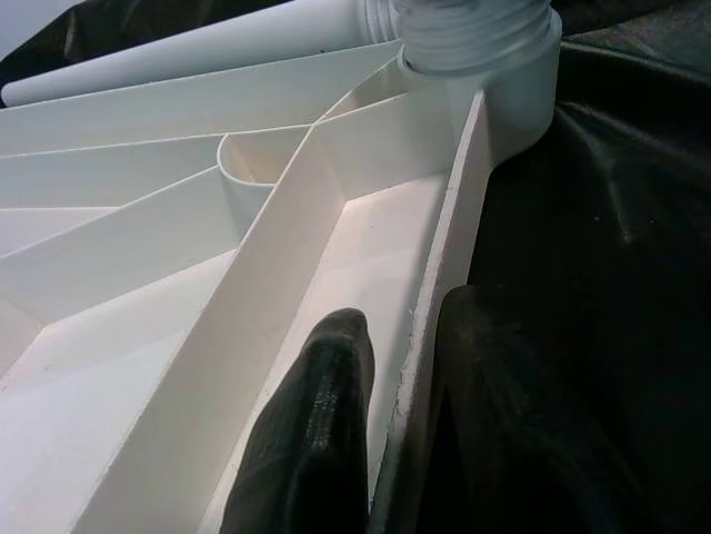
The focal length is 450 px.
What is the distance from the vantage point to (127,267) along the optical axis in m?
0.20

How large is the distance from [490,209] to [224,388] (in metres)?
0.11

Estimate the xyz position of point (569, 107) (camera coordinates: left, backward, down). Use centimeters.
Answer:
(-9.1, -19.7, -7.0)

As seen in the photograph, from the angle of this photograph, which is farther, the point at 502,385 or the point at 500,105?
the point at 500,105

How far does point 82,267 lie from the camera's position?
196 mm

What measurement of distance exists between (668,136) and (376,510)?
0.556ft

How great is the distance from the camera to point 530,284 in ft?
0.45

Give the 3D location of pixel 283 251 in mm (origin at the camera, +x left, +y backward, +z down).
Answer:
(26, -158, -5)

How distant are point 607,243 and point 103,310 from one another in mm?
204

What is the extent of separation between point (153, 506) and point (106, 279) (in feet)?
0.42

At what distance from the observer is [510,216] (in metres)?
0.16

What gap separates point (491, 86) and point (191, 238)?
0.13 meters

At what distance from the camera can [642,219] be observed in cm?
13.8

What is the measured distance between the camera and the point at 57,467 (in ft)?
0.49

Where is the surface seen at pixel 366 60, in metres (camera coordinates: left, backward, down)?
(-0.003, -0.218, -0.099)

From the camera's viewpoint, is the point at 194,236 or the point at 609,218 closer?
the point at 609,218

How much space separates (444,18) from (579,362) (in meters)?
0.11

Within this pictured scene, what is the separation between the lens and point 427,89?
169mm

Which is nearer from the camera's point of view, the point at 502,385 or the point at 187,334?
the point at 502,385

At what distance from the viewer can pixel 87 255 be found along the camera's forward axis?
0.19 m

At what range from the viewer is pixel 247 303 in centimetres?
13.7

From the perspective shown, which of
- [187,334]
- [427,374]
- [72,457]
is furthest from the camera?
[72,457]

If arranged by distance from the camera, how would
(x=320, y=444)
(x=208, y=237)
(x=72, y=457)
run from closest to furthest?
(x=320, y=444) < (x=72, y=457) < (x=208, y=237)
